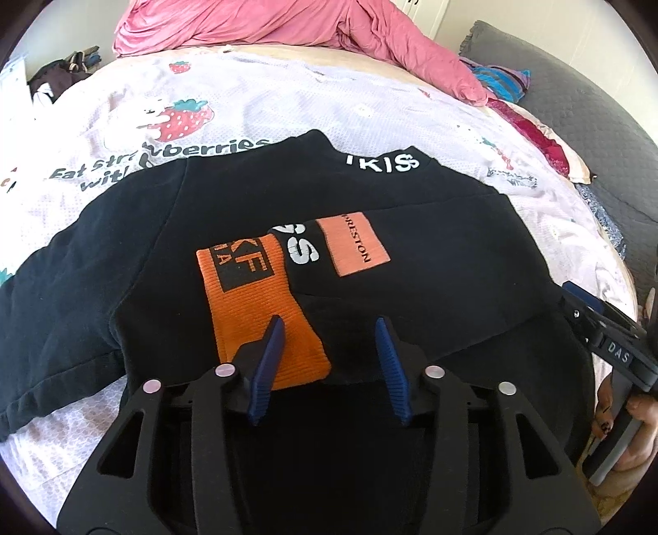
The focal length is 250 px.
What's the distance from my viewpoint to the black sweatshirt located at (255,214)?
[A] 6.8 cm
[B] 16.0 cm
[C] 10.5 cm
Answer: B
Tell me the distance from the camera to the orange cuff located at (255,304).
[A] 23.8 cm
[B] 44.8 cm
[C] 12.6 cm
Answer: C
Can you estimate how far the spot at (447,63) is from the spot at (123,203)?
[A] 220.0 cm
[B] 113.1 cm
Answer: B
Quick one: the spot at (325,480) nearer the lens than the spot at (123,203)?
[A] Yes
[B] No
Answer: A
Compared with the spot at (186,406), is the spot at (447,63) farther from the camera?
[A] No
[B] Yes
Answer: B
Verify: the spot at (230,103) has smaller depth from the camera than the spot at (494,308).
[A] Yes
[B] No
Answer: B
